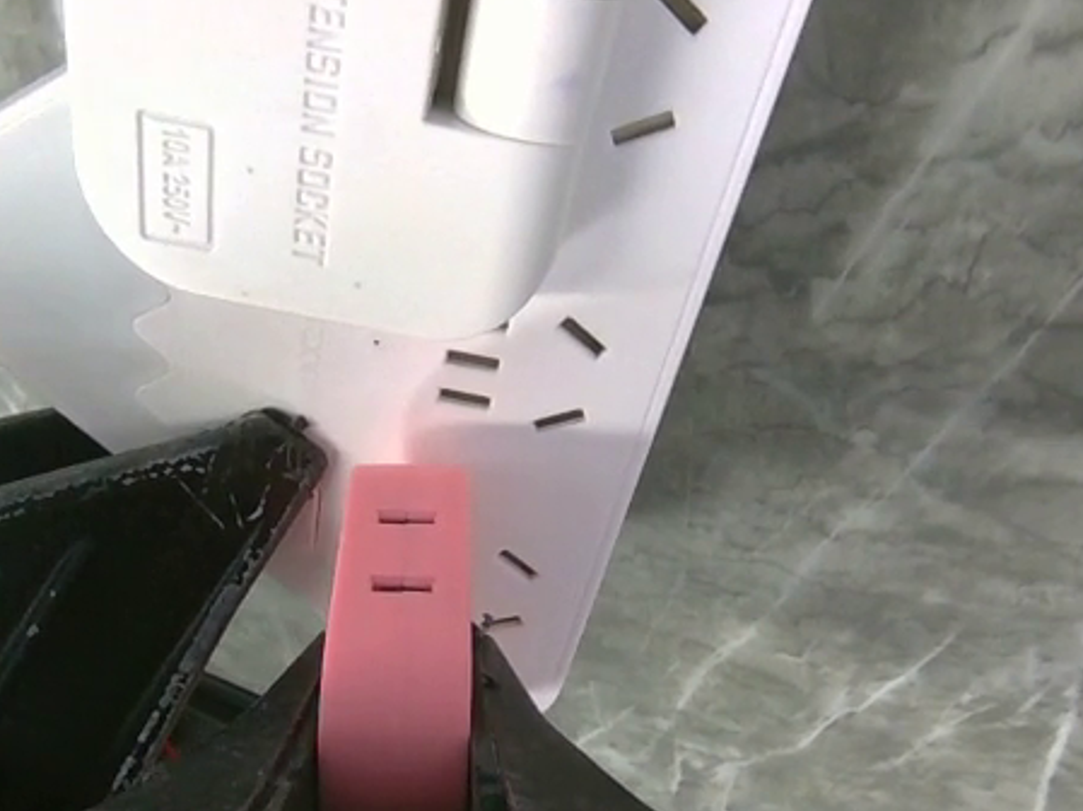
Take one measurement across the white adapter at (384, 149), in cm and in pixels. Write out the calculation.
True size ≈ 5.6 cm
Opposite edges: (75, 149), (577, 149)
Apparent size = 577 - 75 = 502 px
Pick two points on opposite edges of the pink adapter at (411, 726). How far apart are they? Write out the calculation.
True size ≈ 1.6 cm
Opposite edges: (319, 723), (468, 729)
Apparent size = √((468 - 319)² + (729 - 723)²) = 149 px
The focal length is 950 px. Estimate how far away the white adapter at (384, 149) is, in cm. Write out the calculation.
Depth = focal length × true size / apparent size = 950 × 5.6 / 502 = 10.6 cm
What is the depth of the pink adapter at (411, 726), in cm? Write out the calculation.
Depth = focal length × true size / apparent size = 950 × 1.6 / 149 = 10.2 cm
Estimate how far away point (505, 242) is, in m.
0.11
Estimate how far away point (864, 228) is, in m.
0.15
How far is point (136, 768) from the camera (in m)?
0.15
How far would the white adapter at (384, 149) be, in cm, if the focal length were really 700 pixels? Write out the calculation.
Depth = focal length × true size / apparent size = 700 × 5.6 / 502 = 7.8 cm
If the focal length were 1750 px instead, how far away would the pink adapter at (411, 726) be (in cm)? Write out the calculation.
Depth = focal length × true size / apparent size = 1750 × 1.6 / 149 = 18.8 cm
